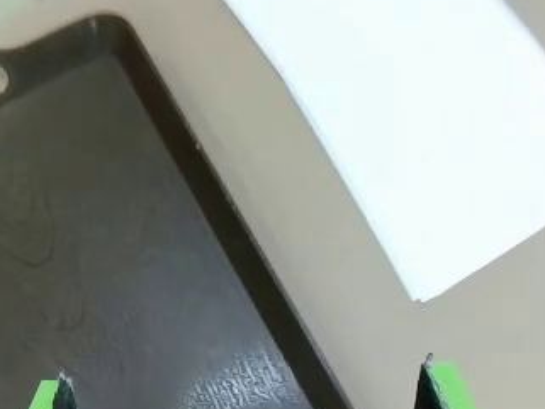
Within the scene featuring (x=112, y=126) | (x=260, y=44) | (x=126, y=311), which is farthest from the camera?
(x=260, y=44)

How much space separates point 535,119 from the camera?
18.64 inches

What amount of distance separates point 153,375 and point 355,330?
5.48 inches

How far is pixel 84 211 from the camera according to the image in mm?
415

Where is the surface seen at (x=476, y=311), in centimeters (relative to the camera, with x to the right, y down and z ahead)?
(14.8, 7.7, 42.3)

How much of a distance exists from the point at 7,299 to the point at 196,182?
15.5 cm

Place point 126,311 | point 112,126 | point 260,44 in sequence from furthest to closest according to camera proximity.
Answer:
point 260,44
point 112,126
point 126,311

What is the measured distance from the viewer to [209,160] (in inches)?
16.07

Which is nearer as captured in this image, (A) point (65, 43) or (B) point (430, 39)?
(A) point (65, 43)

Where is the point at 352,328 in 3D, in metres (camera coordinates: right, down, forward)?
(0.055, 0.085, 0.413)

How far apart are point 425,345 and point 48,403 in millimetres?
337

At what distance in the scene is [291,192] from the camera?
0.438 m

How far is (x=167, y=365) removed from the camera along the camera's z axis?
0.389m

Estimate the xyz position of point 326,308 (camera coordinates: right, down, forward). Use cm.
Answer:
(3.8, 7.1, 41.6)

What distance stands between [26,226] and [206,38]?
200 mm

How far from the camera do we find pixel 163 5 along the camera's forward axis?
0.476 m

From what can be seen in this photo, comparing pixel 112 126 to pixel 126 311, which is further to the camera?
pixel 112 126

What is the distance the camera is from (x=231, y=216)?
40.3cm

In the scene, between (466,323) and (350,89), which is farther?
(350,89)

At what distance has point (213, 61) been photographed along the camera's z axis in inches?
18.24

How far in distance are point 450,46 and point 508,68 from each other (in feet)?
0.176

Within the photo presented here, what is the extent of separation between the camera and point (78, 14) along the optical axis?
46.8 centimetres

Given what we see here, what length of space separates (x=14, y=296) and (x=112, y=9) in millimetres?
242
